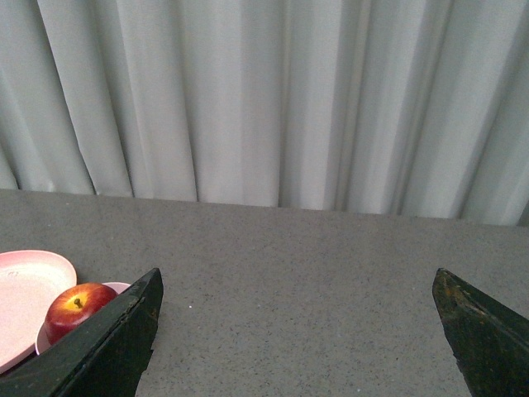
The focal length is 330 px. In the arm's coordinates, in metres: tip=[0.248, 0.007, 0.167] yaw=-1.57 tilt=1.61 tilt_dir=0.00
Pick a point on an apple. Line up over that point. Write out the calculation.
Apple: at (75, 308)
Where the gripper would land: below the picture
Error right in the picture ≈ -0.214 m
Error up in the picture ≈ 0.177 m
Picture right, in the arm's axes = (cos(yaw), sin(yaw)) = (cos(-1.57), sin(-1.57)) = (0.001, -1.000)
Picture up, in the arm's axes = (-sin(yaw), cos(yaw)) = (1.000, 0.001)
Move = error right · picture right + error up · picture up = -0.214 · (0.001, -1.000) + 0.177 · (1.000, 0.001) = (0.177, 0.214) m
Target = tip + move = (0.248, 0.007) + (0.177, 0.214) = (0.425, 0.221) m
Distance to move = √(0.177² + 0.214²) = 0.278 m
Lined up already (within 0.02 m)? 0.278 ≥ 0.02, so no
